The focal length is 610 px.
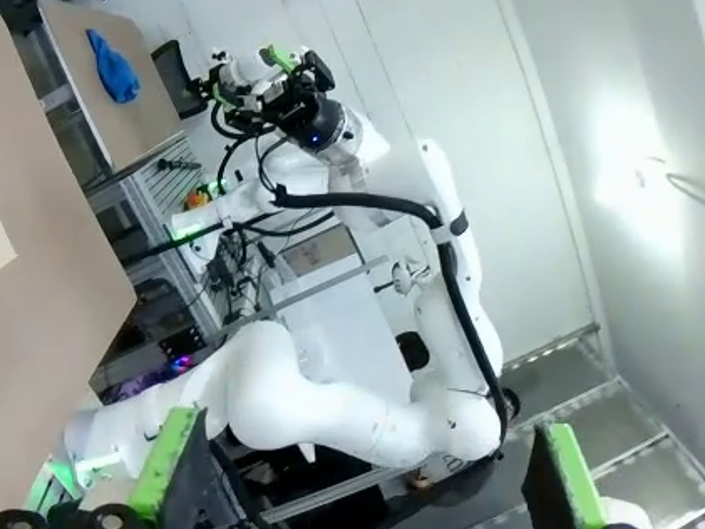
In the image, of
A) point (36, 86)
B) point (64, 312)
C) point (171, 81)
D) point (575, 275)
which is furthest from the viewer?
point (575, 275)

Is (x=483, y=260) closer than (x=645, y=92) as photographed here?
No

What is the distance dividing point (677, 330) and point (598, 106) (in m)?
1.18

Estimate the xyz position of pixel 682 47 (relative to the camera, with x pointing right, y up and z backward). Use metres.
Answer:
(1.199, 0.791, -1.885)

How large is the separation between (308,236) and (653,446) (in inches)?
85.22

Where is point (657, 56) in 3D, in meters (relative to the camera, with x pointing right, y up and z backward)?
(1.187, 0.814, -2.065)

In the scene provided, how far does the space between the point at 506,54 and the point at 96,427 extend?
10.040 feet

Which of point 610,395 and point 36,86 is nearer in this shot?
point 36,86

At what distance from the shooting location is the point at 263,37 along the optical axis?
3160mm

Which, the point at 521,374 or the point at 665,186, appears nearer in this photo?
the point at 665,186

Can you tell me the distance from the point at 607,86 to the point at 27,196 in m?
2.52

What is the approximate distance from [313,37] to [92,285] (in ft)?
8.59

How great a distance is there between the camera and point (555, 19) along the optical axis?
2751 mm

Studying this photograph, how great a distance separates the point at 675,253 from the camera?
2.52 meters

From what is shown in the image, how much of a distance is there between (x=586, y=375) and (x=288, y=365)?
10.647 feet

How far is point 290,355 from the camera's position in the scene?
888 millimetres

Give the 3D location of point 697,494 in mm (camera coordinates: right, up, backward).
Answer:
(1742, -1146, -2558)

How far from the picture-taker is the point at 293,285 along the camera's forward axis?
2.18 meters

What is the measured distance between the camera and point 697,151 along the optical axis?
2.06 metres

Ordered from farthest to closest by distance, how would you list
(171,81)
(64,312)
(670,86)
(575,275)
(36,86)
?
(575,275), (171,81), (36,86), (670,86), (64,312)

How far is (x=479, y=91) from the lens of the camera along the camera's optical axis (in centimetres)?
331.2

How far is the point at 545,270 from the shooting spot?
12.206 feet

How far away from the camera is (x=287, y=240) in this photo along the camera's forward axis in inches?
110.55
